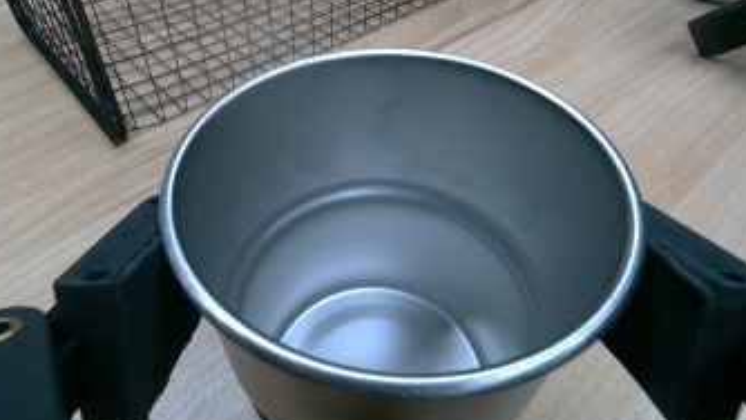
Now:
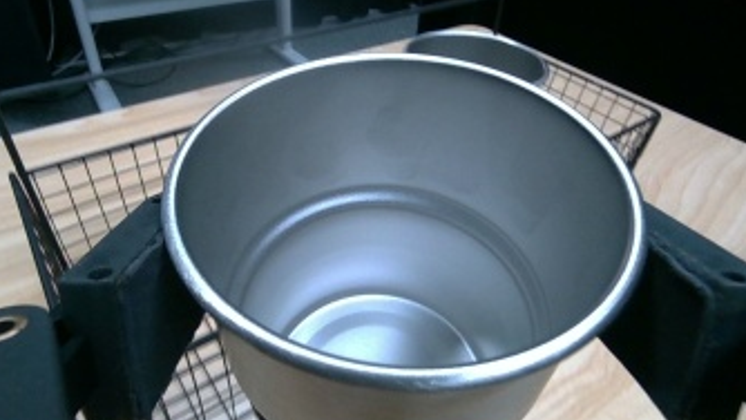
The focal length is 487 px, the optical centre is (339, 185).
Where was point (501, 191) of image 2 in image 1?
moved
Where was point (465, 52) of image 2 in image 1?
out of view
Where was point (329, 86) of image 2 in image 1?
moved
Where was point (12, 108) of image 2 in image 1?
out of view
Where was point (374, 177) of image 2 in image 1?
moved
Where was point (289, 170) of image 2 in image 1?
moved
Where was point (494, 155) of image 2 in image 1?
moved
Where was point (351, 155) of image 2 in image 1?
moved
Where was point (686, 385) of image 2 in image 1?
on the gripper
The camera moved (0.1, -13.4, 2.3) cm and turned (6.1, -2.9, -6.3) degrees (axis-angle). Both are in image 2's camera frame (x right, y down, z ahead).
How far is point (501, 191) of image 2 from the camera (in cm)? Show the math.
Same point in image 1: it moved, so can't triangulate
Estimated depth ~ 10.3 cm
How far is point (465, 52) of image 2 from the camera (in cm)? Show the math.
Same point in image 1: out of view, so can't triangulate
Estimated depth ~ 32.6 cm
